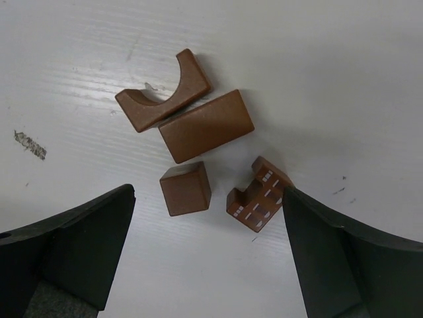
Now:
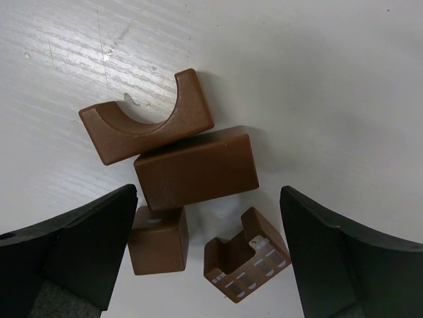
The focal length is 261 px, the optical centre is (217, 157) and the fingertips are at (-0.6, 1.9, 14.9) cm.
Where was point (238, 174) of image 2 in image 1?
[236, 122]
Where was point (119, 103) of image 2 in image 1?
[142, 90]
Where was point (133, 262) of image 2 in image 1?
[168, 204]
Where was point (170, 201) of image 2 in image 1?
[189, 152]
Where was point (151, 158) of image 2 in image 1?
[170, 121]
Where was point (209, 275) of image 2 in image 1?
[230, 210]
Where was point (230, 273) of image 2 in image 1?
[246, 206]
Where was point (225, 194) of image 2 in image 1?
[229, 139]
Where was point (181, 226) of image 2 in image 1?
[201, 173]
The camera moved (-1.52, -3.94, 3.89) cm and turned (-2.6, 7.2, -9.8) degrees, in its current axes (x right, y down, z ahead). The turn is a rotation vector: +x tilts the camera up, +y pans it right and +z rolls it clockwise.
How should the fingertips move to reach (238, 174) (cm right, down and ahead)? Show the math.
Match in image 1: (236, 122)
Lens distortion: small
Without the rotation = (236, 122) rotated by (2.6, -7.2, 9.8) degrees = (210, 111)
Parallax in y = 111 − 174 = -63 px
Pixels from centre = 111 − 157 = -46 px
Depth = (focal length × move down − pixels from centre × move ahead) / parallax = (261 × (-3.94) − (-46) × 3.89) / (-63) = (-1028.34 − (-178.94)) / (-63) = -849.4 / (-63) = 13.5 cm
Right of the camera = (x − centre x) × depth / focal length = (238 − 217) × 13.5 / 261 = 1.1 cm
Down from the camera = (y − centre y) × depth / focal length = (174 − 157) × 13.5 / 261 = 0.9 cm
From the fingertips = (right, down, depth) − fingertips = (1.1, 0.9, 13.5) − (-0.6, 1.9, 14.9) = (1.7, -1.0, -1.4) cm
If I closed now, would that point be between the fingertips? maybe
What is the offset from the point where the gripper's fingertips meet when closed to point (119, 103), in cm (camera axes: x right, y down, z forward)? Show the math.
Match in image 1: (142, 90)
Lens distortion: small
Without the rotation = (142, 90) rotated by (2.6, -7.2, 9.8) degrees = (118, 59)
Parallax in y = 59 − 103 = -44 px
Pixels from centre = 59 − 157 = -98 px
Depth = (focal length × move down − pixels from centre × move ahead) / parallax = (261 × (-3.94) − (-98) × 3.89) / (-44) = (-1028.34 − (-381.22)) / (-44) = -647.12 / (-44) = 14.7 cm
Right of the camera = (x − centre x) × depth / focal length = (119 − 217) × 14.7 / 261 = -5.5 cm
Down from the camera = (y − centre y) × depth / focal length = (103 − 157) × 14.7 / 261 = -3.0 cm
From the fingertips = (right, down, depth) − fingertips = (-5.5, -3.0, 14.7) − (-0.6, 1.9, 14.9) = (-4.9, -4.9, -0.2) cm
If I closed now, would that point be between the fingertips? no
